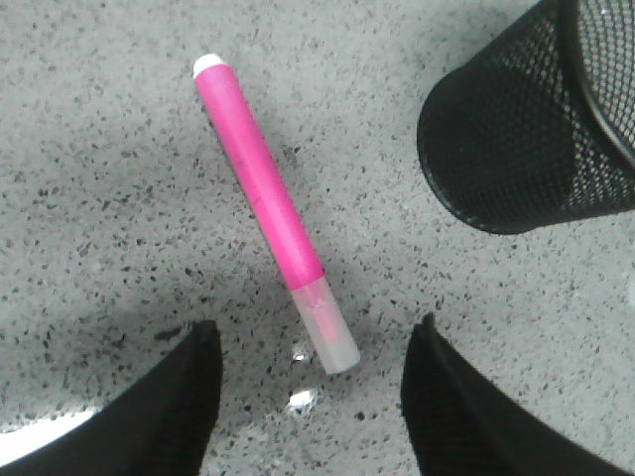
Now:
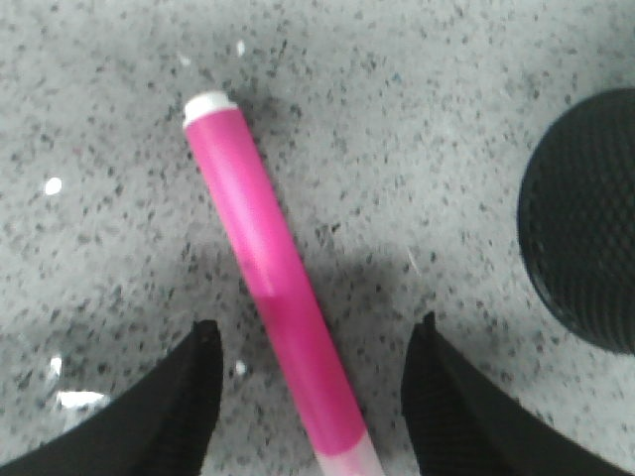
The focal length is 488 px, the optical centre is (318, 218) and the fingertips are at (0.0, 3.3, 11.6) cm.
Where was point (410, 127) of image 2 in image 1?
[342, 85]
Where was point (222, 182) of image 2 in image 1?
[222, 111]
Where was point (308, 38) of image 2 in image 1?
[272, 27]
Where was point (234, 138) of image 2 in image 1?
[229, 82]
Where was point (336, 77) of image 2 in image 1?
[292, 52]
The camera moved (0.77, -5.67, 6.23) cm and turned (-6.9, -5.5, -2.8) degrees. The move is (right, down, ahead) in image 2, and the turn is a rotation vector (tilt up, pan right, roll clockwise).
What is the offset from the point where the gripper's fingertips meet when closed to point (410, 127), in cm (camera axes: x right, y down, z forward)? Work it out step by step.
Same point in image 1: (342, 85)
Lens distortion: small
With the camera's turn undone = (342, 85) rotated by (6.9, 5.5, 2.8) degrees = (400, 20)
Disparity in y = 20 - 127 = -107 px
Pixels from centre = 20 - 218 = -198 px
Depth = (focal length * move down - pixels from centre * move ahead) / disparity = (488 * (-5.67) - (-198) * 6.23) / (-107) = (-2766.96 - (-1233.54)) / (-107) = -1533.42 / (-107) = 14.3 cm
Right of the camera = (x - centre x) * depth / focal length = (410 - 318) * 14.3 / 488 = 2.7 cm
Down from the camera = (y - centre y) * depth / focal length = (127 - 218) * 14.3 / 488 = -2.7 cm
Offset = (right, down, depth) - fingertips = (2.7, -2.7, 14.3) - (0.0, 3.3, 11.6) = (2.7, -6.0, 2.7) cm
Between the fingers? no
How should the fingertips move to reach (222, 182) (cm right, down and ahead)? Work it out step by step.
Same point in image 1: (222, 111)
Lens distortion: small
With the camera's turn undone = (222, 111) rotated by (6.9, 5.5, 2.8) degrees = (274, 46)
Disparity in y = 46 - 182 = -136 px
Pixels from centre = 46 - 218 = -172 px
Depth = (focal length * move down - pixels from centre * move ahead) / disparity = (488 * (-5.67) - (-172) * 6.23) / (-136) = (-2766.96 - (-1071.56)) / (-136) = -1695.4 / (-136) = 12.5 cm
Right of the camera = (x - centre x) * depth / focal length = (222 - 318) * 12.5 / 488 = -2.5 cm
Down from the camera = (y - centre y) * depth / focal length = (182 - 218) * 12.5 / 488 = -0.9 cm
Offset = (right, down, depth) - fingertips = (-2.5, -0.9, 12.5) - (0.0, 3.3, 11.6) = (-2.5, -4.2, 0.9) cm
Between the fingers? no
